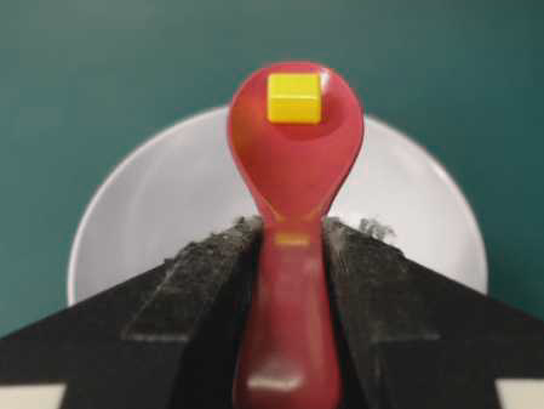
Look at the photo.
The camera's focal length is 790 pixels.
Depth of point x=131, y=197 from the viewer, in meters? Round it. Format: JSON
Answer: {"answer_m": 0.32}
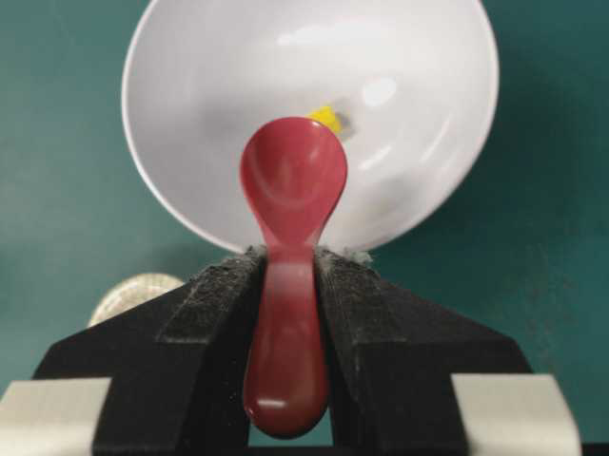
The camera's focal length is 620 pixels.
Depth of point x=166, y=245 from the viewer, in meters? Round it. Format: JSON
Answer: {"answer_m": 0.31}
